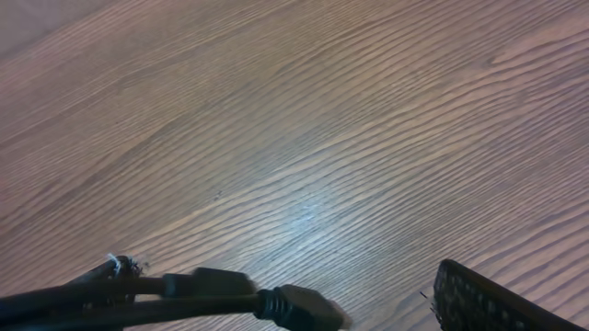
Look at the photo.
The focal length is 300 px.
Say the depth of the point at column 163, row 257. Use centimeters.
approx. 30.4 cm
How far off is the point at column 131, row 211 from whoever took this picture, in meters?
approx. 0.328 m
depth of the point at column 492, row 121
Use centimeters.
approx. 30.1 cm
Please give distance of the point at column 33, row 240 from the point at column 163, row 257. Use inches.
approx. 6.4 in
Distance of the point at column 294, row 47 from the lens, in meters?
approx. 0.373 m
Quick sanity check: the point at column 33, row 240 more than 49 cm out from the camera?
no
